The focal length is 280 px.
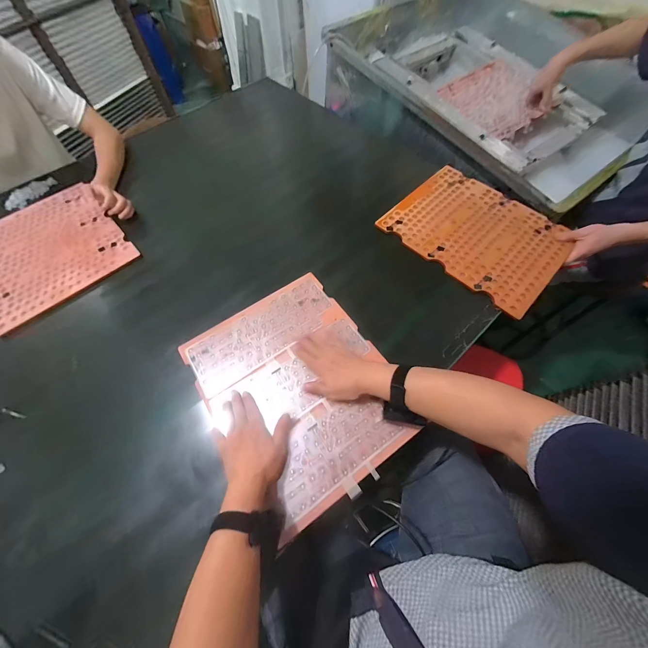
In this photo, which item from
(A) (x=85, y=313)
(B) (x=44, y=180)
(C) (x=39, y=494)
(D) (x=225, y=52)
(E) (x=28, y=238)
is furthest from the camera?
(D) (x=225, y=52)

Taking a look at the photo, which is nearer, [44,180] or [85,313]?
[85,313]

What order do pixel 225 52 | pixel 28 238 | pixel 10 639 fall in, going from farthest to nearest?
pixel 225 52
pixel 28 238
pixel 10 639

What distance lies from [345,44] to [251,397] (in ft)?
3.745

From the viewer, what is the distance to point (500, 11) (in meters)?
1.021

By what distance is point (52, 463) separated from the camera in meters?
0.464

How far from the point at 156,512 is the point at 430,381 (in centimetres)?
45.8

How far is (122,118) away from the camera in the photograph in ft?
5.578

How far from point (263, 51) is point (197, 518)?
219.7 cm

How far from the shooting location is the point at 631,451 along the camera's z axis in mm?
227

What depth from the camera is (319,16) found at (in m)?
1.277

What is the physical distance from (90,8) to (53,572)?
231.6 cm

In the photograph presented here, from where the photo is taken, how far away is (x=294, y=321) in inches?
22.06

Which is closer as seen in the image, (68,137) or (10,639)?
(10,639)

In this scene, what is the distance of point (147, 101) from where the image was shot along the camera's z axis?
1.752 m

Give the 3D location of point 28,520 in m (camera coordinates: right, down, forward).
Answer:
(-0.460, 0.307, 0.430)

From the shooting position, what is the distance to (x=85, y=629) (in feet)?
1.214

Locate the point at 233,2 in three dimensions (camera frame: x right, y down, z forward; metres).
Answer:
(-0.493, -1.752, 1.503)

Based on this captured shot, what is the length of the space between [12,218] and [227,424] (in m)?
0.834

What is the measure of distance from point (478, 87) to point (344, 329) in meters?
1.021

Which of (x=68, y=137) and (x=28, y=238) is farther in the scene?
(x=68, y=137)

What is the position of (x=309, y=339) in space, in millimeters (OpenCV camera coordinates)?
(-28, 30, 535)

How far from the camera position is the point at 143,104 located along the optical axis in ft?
5.726
